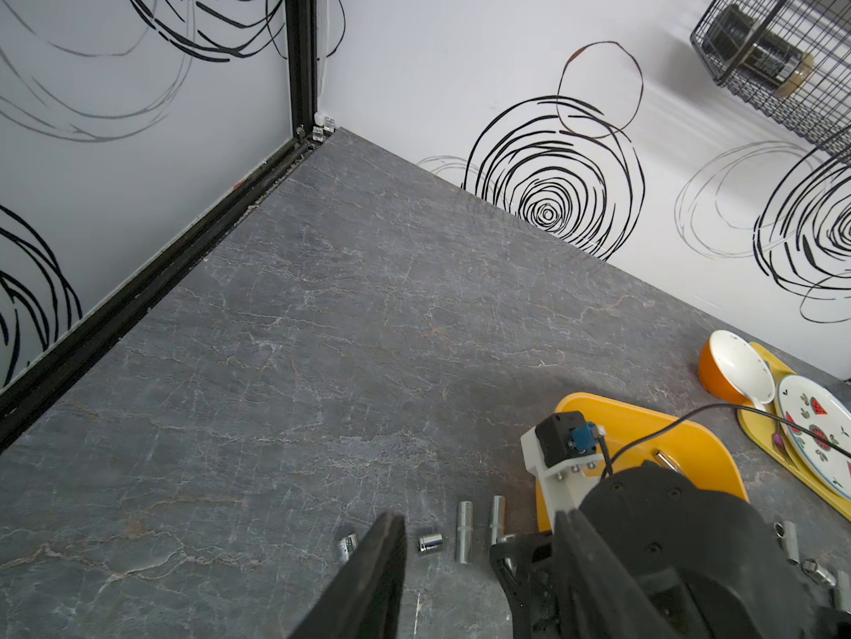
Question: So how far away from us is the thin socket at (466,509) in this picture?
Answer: 0.341 meters

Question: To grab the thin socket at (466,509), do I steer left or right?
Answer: left

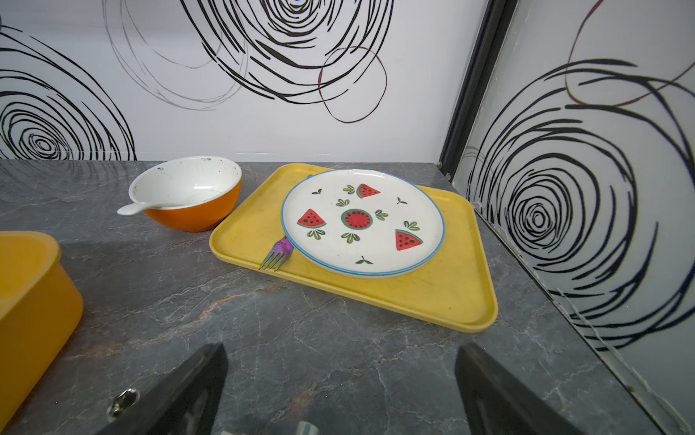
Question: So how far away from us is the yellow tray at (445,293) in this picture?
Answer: 0.247 meters

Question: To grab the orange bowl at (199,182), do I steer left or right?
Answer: left

